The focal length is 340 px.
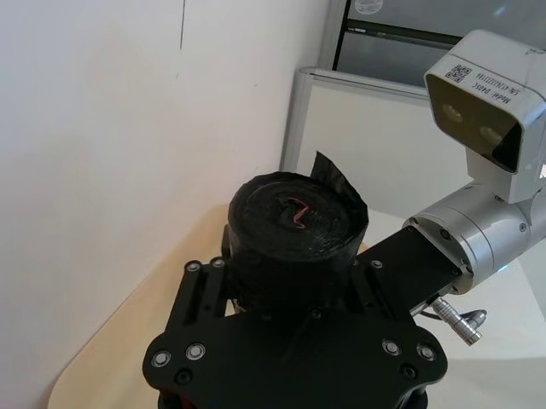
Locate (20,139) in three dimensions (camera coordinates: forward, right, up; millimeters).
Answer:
(179, -136, 36)

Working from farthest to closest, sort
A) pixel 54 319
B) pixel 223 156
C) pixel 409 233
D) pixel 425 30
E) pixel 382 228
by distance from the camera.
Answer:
1. pixel 425 30
2. pixel 382 228
3. pixel 223 156
4. pixel 54 319
5. pixel 409 233

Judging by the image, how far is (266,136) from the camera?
2.325 feet

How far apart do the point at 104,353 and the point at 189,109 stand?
24.9 centimetres

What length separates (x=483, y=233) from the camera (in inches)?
7.62

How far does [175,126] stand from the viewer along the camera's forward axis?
332mm

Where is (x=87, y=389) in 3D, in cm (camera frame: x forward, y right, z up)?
(27.2, -15.1, -15.1)

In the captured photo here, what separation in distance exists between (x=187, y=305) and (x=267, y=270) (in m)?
0.04

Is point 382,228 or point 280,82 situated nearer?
point 280,82

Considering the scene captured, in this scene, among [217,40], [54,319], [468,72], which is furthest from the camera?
[217,40]

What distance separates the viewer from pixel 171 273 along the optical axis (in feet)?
1.35

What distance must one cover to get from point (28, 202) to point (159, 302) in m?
0.22

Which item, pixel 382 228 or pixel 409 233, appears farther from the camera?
pixel 382 228

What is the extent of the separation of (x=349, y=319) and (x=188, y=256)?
13.70 inches

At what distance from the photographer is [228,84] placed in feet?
1.41

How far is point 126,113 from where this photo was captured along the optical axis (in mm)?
257

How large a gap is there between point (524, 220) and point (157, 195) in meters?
0.30

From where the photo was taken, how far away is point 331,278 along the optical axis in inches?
5.16

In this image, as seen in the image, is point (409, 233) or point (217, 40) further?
point (217, 40)

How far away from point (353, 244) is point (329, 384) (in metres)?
0.05

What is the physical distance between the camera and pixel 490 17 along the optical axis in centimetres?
87.4

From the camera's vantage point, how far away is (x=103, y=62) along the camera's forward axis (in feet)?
0.72

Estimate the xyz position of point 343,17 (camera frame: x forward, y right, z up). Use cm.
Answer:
(100.3, 21.4, 56.7)
